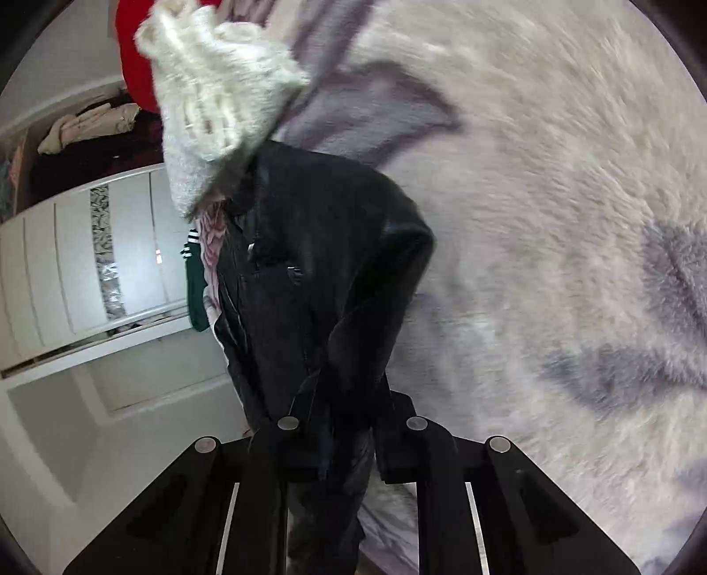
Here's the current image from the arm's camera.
From the viewpoint of this photo, the cream fluffy garment @ [217, 89] is 7.0 inches away.
Weighing the surface at [447, 509] against the surface at [242, 453] for camera distance, the nearer is the surface at [447, 509].
The estimated depth of the surface at [376, 338] from the camera is 3.4 inches.
The surface at [323, 144] appears at a camera distance of 6.5 inches.
The surface at [272, 446] appears at a camera distance of 2.6 inches.
The surface at [250, 136] has a depth from the camera of 8.0 inches.
